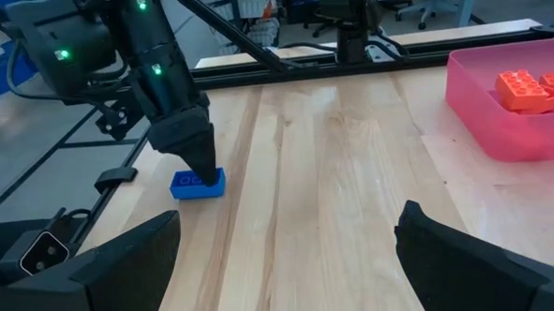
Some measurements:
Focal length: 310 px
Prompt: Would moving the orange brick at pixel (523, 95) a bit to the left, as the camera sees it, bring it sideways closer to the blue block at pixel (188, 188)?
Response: yes

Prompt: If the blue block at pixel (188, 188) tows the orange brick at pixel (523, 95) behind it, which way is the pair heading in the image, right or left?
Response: left

